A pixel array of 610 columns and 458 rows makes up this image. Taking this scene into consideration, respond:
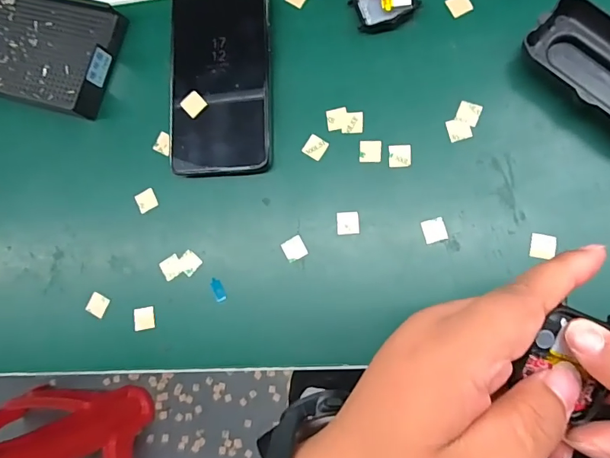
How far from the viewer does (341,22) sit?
329mm

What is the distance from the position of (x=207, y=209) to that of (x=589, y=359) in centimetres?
26.3

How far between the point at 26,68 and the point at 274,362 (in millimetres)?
310

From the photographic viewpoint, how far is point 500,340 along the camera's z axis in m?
0.154

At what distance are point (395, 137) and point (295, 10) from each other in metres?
0.130

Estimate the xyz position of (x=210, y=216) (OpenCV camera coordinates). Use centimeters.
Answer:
(-6.9, -1.0, 34.0)

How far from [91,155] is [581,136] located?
0.369 meters

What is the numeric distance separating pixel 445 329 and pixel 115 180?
11.58 inches

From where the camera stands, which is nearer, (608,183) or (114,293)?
(608,183)

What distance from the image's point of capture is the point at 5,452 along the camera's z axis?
2.586 ft

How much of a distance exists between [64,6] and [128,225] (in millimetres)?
188

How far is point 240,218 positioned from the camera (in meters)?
0.335

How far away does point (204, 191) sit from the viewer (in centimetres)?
34.3

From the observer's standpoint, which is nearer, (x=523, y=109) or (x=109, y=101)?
(x=523, y=109)

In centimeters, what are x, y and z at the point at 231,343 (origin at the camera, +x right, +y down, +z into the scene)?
(-5.1, 8.2, 32.7)

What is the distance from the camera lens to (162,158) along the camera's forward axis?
35.8cm

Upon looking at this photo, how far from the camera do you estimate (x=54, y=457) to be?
0.868 metres

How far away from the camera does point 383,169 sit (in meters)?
0.315

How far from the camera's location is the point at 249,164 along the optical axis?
328mm

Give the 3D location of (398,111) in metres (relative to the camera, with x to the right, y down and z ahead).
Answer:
(0.069, -0.086, 0.314)

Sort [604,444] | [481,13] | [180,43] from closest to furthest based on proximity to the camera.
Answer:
[604,444], [481,13], [180,43]

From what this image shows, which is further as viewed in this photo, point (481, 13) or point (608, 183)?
point (481, 13)

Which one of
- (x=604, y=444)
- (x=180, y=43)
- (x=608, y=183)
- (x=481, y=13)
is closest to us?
(x=604, y=444)
